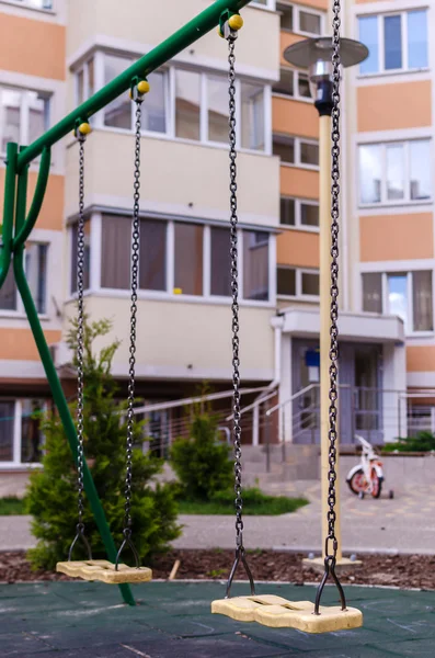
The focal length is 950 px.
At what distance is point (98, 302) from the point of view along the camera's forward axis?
60.5 ft

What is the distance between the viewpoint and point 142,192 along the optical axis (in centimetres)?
1933

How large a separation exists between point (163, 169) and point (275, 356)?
15.4 feet

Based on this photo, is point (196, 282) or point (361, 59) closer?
point (361, 59)

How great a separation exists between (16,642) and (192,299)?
13.8 meters

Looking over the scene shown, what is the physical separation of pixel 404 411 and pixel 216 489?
7.72 m

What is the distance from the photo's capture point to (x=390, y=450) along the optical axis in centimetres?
2002

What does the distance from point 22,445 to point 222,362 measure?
447 centimetres

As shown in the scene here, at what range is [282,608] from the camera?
14.8 ft

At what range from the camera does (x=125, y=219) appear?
1925 cm

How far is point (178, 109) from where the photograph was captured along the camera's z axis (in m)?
20.3

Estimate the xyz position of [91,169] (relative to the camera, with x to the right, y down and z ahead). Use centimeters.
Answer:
(-251, -318, 1886)

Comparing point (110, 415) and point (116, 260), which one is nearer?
point (110, 415)

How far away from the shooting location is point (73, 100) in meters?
20.5

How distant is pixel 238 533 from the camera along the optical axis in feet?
16.2

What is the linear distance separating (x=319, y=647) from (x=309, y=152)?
66.2 ft

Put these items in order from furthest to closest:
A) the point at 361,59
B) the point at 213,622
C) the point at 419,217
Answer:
the point at 419,217, the point at 361,59, the point at 213,622

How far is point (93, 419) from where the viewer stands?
9445mm

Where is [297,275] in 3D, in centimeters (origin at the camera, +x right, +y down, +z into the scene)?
(201, -133, 2373)

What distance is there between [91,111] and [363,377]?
17.1 metres

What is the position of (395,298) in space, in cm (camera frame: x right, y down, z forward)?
(456, -77, 2430)

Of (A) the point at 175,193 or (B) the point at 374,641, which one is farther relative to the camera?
(A) the point at 175,193

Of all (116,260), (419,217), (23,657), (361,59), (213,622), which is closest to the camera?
(23,657)
